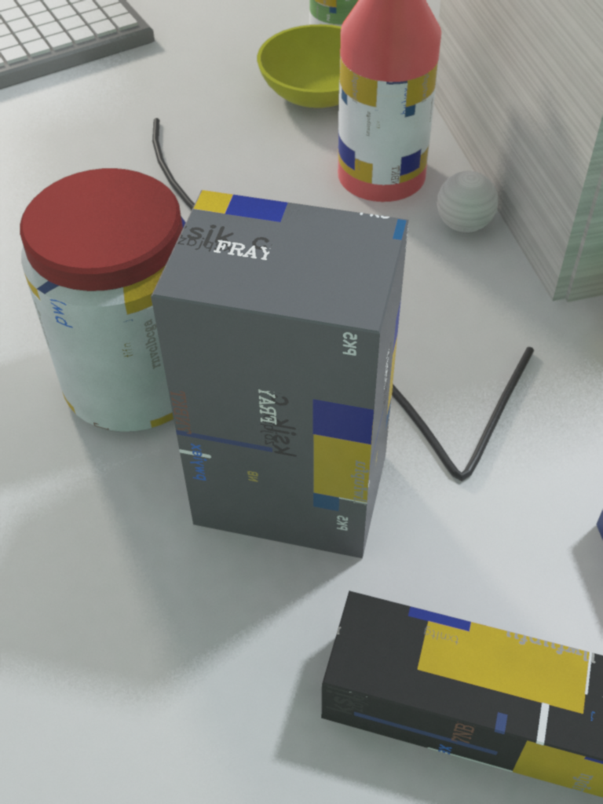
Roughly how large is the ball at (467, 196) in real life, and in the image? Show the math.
Physical size ≈ 3.9 cm
Endpoints: (467, 171), (467, 232)
Size in pixels = 232 − 171 = 61 px
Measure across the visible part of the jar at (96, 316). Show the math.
Physical size ≈ 13.9 cm
Endpoints: (90, 422), (106, 168)
Size in pixels = √((106 − 90)² + (422 − 168)²) = 255 px
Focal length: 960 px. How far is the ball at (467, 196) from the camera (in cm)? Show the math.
Depth = focal length × physical size ÷ size in pixels = 960 × 3.9 ÷ 61 = 61.4 cm
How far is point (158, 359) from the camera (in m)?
0.501
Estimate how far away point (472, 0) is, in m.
0.630
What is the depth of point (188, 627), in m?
0.468
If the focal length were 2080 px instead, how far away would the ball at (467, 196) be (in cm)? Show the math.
Depth = focal length × physical size ÷ size in pixels = 2080 × 3.9 ÷ 61 = 133.0 cm
